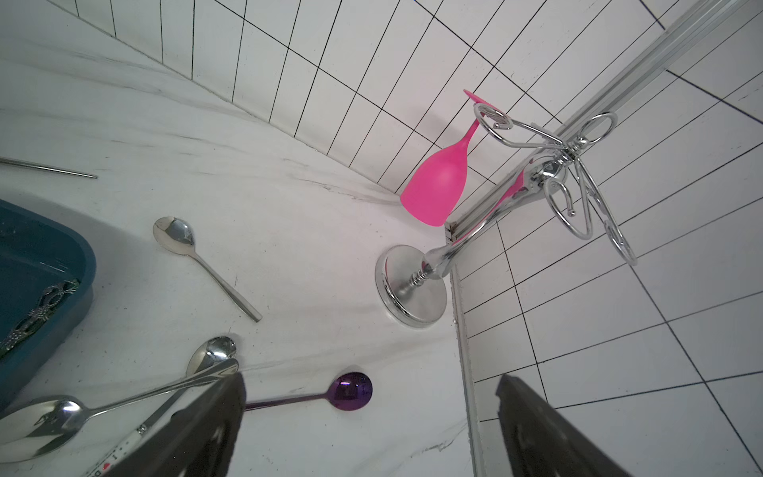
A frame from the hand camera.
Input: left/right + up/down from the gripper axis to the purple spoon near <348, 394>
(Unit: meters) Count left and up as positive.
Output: (+0.029, -0.213)
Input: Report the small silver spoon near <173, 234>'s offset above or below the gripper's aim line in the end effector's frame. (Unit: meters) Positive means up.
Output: -0.053
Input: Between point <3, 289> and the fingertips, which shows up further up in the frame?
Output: point <3, 289>
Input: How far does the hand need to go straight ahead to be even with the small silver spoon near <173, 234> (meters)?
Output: 0.229
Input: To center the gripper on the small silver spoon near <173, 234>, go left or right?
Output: left
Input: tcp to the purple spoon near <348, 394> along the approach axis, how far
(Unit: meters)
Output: 0.146
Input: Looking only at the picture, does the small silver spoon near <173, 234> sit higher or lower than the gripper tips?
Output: higher
